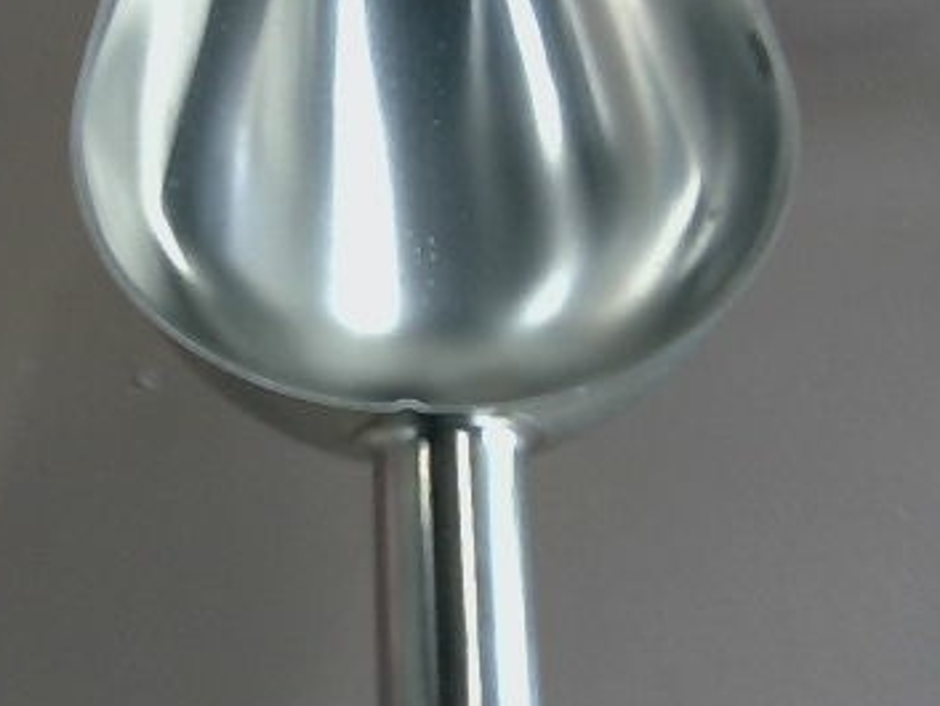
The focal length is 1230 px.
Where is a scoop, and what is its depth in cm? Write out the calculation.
Location: (435, 129)
Edge pixels: (79, 176), (667, 364)
Size in pixels = sqrt((667 - 79)^2 + (364 - 176)^2) = 617 px
Actual size ≈ 7.5 cm
Depth = focal length * actual size / size in pixels = 1230 * 7.5 / 617 = 15.0 cm
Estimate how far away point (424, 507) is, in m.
0.117
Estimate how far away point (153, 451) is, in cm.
35.4
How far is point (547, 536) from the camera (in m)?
0.353
